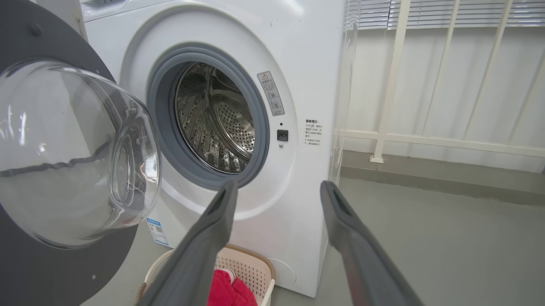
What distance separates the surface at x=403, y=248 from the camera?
76.0 centimeters

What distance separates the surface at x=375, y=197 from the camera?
107.8 centimeters

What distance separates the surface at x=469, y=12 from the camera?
91.6 centimeters

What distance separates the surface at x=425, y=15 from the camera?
100.1 centimeters

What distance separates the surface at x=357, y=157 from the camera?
136.0 centimeters

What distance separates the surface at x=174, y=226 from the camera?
68.7 centimeters

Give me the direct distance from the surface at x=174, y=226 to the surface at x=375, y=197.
94.5 centimeters

